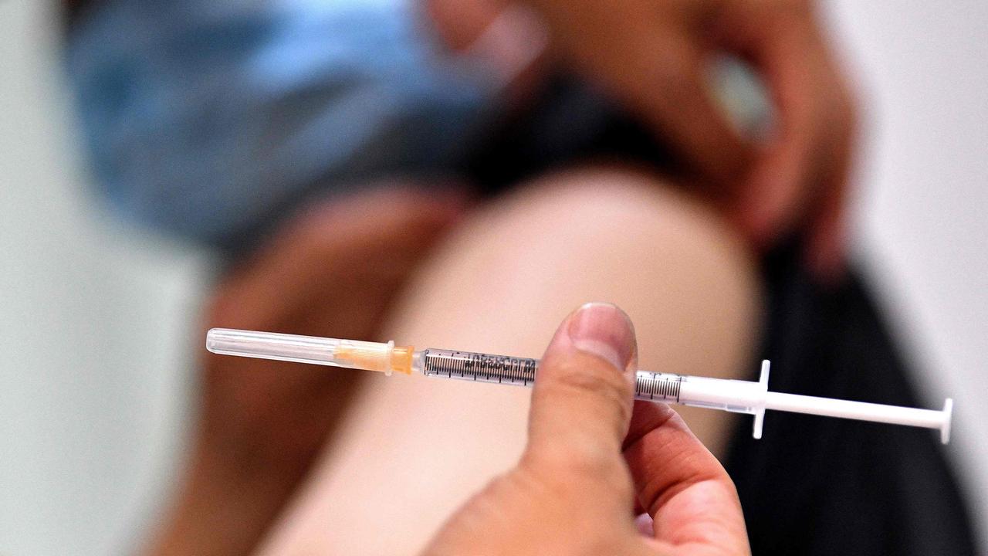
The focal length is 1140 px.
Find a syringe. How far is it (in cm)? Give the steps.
Position in the image: (526, 376)
Endpoints: (205, 340), (946, 418)
Size in the image = √((946 - 205)² + (418 - 340)²) = 745 px
True size ≈ 16.3 cm
Depth = focal length · true size / size in the image = 1140 · 16.3 / 745 = 24.9 cm
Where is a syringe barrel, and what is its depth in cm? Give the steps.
Position in the image: (642, 380)
Endpoints: (417, 359), (764, 398)
Size in the image = √((764 - 417)² + (398 - 359)²) = 349 px
True size ≈ 7.6 cm
Depth = focal length · true size / size in the image = 1140 · 7.6 / 349 = 24.8 cm
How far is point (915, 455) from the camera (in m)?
0.357
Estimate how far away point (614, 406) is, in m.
0.219
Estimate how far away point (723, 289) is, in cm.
34.9
